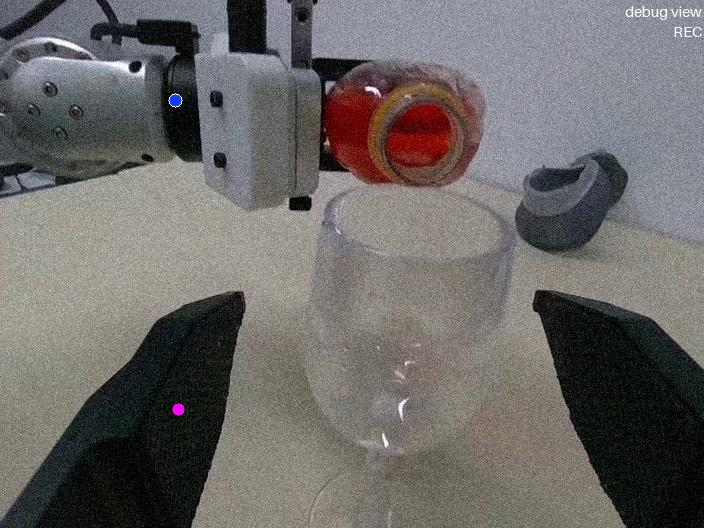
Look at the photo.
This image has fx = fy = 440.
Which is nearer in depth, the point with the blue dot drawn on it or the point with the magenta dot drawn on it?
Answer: The point with the magenta dot drawn on it is nearer the lens.
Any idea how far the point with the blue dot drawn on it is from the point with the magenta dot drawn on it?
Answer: Straight line: 161 mm.
